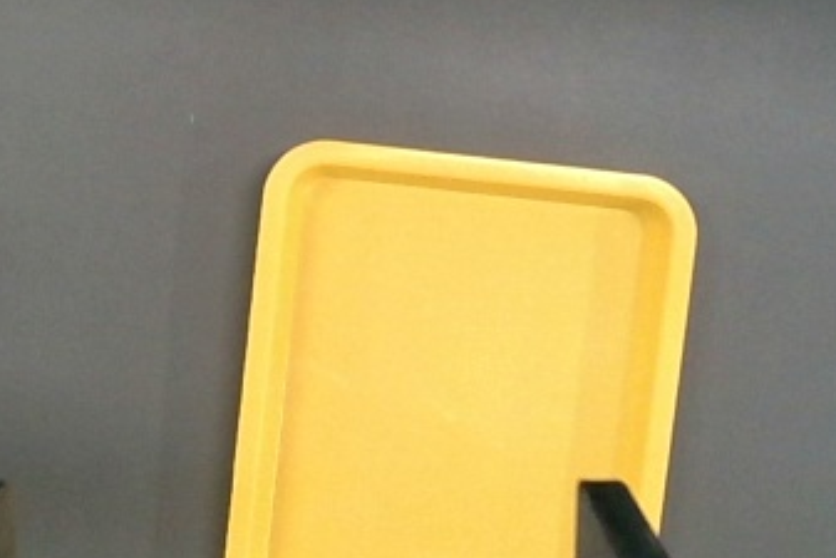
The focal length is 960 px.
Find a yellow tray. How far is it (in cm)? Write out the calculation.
Position in the image: (467, 321)
Edges: (241, 402), (667, 449)
Apparent size = √((667 - 241)² + (449 - 402)²) = 429 px
Actual size ≈ 26.7 cm
Distance from the camera = focal length · actual size / apparent size = 960 · 26.7 / 429 = 59.7 cm
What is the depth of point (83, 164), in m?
0.61
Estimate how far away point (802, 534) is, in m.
0.62
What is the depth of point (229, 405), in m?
0.61
